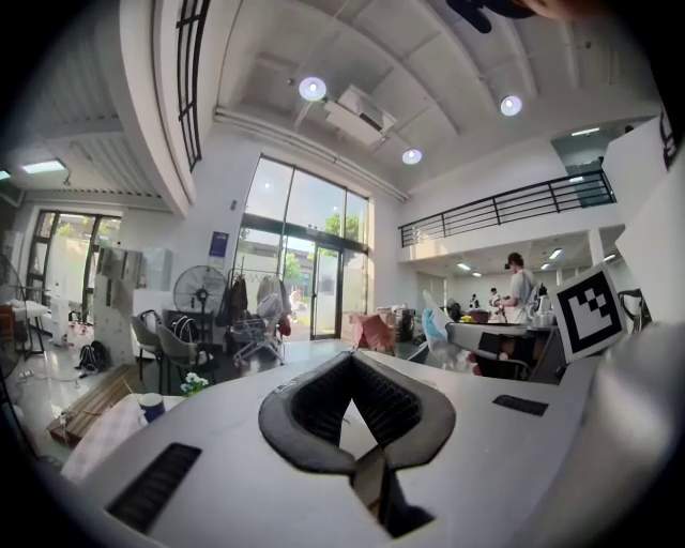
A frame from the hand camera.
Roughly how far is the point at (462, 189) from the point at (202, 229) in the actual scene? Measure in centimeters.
Roughly 671.0 centimeters in a straight line.
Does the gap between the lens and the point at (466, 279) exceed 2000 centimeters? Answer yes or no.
no
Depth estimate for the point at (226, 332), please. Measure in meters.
Somewhere near 2.447 meters.
